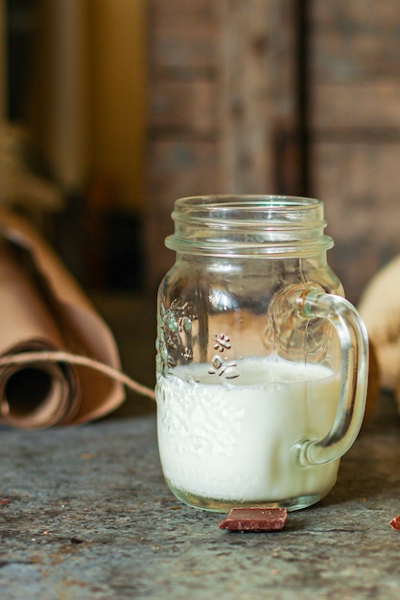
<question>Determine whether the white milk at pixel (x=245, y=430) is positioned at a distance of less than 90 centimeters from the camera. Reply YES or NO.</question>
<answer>YES</answer>
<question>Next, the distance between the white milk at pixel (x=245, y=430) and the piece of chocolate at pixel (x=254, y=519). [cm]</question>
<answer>approximately 3.9 centimeters</answer>
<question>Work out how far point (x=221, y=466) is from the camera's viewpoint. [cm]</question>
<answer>approximately 59.1 centimeters</answer>
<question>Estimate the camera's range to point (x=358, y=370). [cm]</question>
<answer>approximately 57.5 centimeters</answer>
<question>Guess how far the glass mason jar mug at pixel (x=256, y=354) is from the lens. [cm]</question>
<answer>approximately 60.6 centimeters</answer>
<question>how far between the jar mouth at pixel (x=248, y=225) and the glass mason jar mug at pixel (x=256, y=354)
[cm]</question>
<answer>approximately 6.1 centimeters</answer>
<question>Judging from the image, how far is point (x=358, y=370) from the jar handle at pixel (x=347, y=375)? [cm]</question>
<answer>approximately 0.5 centimeters</answer>
